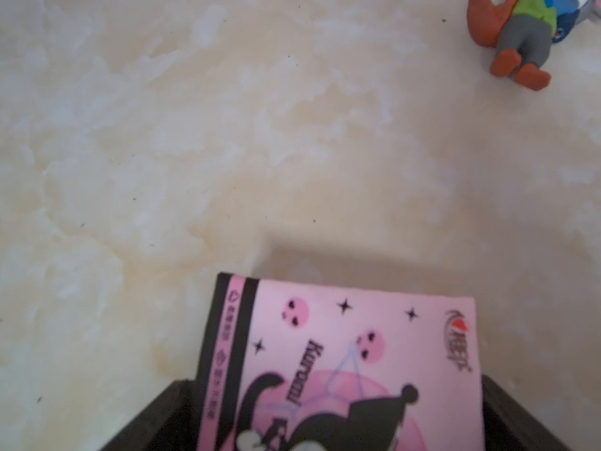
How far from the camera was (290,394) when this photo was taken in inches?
2.88

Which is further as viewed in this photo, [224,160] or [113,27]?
[113,27]

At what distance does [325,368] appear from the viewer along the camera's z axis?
74mm

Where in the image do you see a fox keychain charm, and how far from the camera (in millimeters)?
(533, 15), 119 millimeters

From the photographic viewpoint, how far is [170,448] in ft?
0.291

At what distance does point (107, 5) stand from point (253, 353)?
18.4 centimetres

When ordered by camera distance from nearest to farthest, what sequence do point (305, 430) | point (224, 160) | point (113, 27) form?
1. point (305, 430)
2. point (224, 160)
3. point (113, 27)

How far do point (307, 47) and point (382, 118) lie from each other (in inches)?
1.96

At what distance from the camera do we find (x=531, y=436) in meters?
0.068

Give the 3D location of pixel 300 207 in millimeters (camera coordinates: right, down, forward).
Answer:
(0, -7, 123)

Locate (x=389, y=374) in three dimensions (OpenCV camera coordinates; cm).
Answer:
(2.1, 3.2, 7.3)

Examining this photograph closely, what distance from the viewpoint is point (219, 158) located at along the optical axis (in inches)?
5.29

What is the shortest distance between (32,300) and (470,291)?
0.157 metres

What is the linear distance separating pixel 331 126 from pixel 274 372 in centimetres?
9.3

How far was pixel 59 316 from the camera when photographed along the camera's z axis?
0.121 m

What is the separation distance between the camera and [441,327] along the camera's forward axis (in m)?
0.077

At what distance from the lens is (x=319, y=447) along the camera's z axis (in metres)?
0.069
